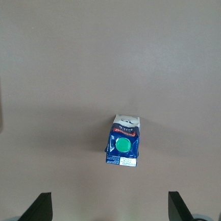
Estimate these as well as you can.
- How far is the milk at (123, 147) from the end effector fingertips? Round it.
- It measures 28 centimetres.
